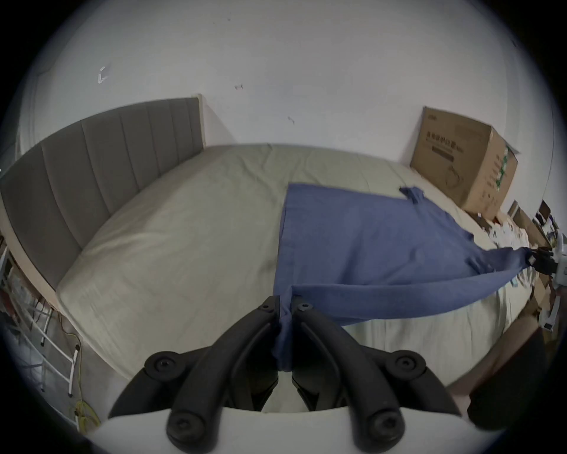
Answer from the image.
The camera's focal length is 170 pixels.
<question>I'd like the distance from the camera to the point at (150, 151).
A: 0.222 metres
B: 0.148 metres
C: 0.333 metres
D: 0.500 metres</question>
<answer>D</answer>
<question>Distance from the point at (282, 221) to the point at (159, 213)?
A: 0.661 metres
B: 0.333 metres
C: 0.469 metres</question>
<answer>B</answer>
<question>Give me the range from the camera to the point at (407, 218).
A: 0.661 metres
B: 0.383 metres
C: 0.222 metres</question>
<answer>B</answer>
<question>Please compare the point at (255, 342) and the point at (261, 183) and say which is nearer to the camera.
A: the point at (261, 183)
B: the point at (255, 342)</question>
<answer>B</answer>
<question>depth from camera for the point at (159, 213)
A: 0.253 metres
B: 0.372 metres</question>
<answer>B</answer>
